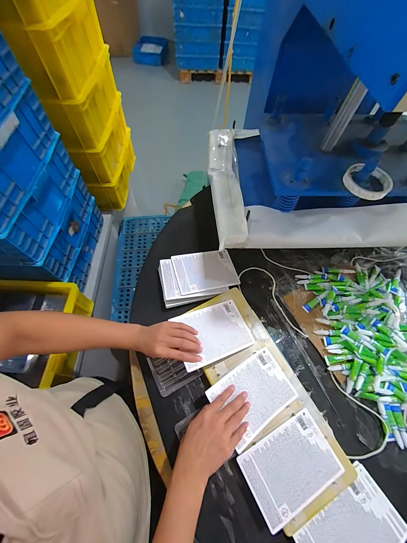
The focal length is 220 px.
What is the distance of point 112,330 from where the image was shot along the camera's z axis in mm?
426

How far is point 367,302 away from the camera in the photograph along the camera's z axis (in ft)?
1.81

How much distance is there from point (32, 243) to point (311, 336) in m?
0.73

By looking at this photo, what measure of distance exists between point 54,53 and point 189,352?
0.74 m

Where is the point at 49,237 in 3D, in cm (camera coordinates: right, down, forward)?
(-41.6, -9.2, 58.7)

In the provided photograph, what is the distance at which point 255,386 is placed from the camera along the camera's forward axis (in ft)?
1.48

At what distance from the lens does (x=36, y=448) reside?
0.21 metres

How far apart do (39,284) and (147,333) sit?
435mm

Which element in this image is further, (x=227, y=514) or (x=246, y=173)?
(x=246, y=173)

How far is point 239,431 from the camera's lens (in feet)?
1.27

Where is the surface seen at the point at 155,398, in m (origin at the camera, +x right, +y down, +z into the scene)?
(-0.106, 0.280, 0.477)

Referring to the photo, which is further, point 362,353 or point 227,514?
point 362,353

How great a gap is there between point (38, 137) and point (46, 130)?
4.5 centimetres

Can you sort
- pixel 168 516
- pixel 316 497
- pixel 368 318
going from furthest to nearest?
pixel 368 318
pixel 316 497
pixel 168 516

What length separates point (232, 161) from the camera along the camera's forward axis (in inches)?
22.58

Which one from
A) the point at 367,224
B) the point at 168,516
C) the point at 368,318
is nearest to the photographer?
the point at 168,516

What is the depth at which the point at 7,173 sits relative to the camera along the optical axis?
45.4cm

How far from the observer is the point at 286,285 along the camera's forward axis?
0.60 m

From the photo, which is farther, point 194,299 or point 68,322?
point 194,299

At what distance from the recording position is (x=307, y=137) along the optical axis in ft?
1.76

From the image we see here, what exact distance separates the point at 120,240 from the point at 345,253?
92.0cm

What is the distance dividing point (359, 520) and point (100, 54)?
1340 mm

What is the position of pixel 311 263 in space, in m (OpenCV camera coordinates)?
(0.314, -0.023, 0.630)
